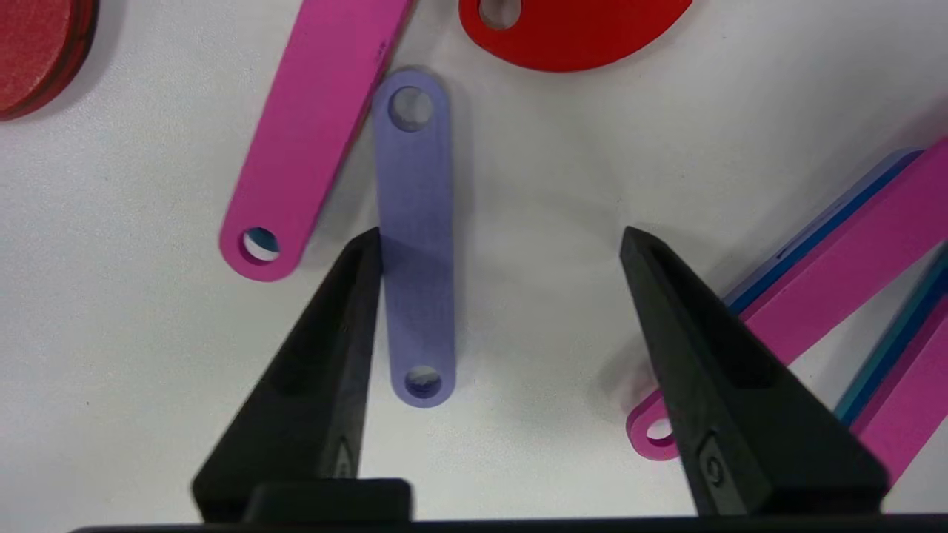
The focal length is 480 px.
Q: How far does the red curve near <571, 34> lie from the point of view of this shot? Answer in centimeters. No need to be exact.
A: Its depth is about 11cm.
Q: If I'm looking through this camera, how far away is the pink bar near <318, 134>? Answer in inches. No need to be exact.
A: It's roughly 4in from the lens.
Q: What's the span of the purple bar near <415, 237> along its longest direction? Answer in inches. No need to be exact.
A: Best guess, 4in.
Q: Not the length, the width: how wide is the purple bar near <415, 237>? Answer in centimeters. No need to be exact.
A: I'd put it at 2cm.
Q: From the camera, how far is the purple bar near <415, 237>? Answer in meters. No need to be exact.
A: 0.12m from the camera.
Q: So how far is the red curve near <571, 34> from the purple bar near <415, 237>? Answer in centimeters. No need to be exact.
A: roughly 6cm
